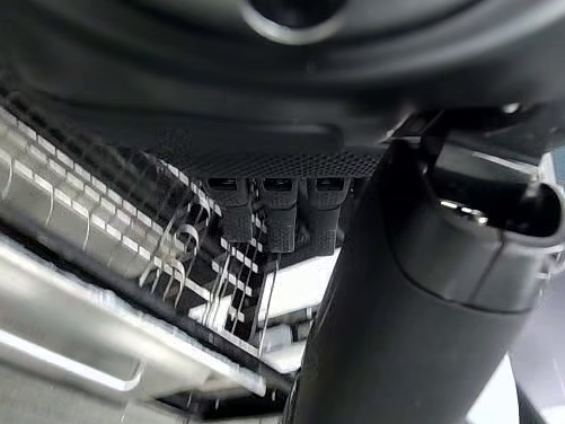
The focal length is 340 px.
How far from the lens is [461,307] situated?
0.197ft

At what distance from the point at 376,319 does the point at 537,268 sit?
0.03 m

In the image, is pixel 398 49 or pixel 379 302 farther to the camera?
pixel 379 302

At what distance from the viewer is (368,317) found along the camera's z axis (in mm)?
73

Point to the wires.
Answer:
(74, 206)

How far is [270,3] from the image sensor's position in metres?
0.05

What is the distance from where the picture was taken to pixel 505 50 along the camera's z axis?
1.86 inches

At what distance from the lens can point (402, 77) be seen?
0.170 ft

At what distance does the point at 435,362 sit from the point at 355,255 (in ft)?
0.09

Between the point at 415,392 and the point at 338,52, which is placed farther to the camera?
the point at 415,392

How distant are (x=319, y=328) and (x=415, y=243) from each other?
38 mm

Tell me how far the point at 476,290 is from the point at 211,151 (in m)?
0.06

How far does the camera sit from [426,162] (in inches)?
2.32

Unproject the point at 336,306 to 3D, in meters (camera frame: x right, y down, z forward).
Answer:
(0.013, 0.023, 0.079)

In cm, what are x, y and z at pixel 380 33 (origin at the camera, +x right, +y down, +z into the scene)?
(1.4, -2.6, 5.0)

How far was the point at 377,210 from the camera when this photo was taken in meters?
0.07

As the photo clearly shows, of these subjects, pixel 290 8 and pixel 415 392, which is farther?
pixel 415 392

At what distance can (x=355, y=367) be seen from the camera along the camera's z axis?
0.08 m
